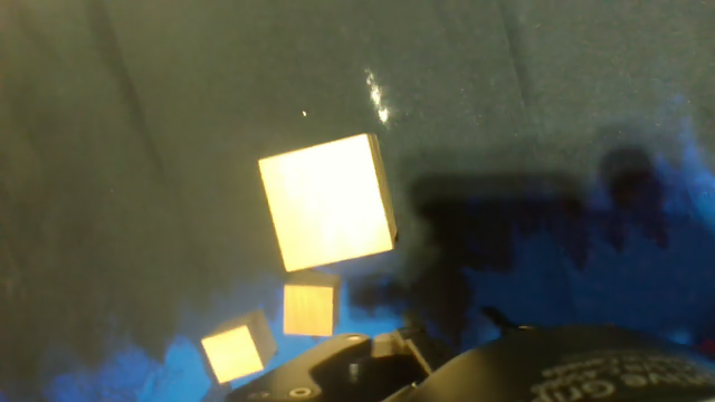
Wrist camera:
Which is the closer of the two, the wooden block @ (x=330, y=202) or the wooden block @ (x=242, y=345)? the wooden block @ (x=330, y=202)
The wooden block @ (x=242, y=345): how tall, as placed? 3cm
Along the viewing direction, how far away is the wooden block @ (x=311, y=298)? 29cm
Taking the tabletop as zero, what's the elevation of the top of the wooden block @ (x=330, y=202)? 6cm
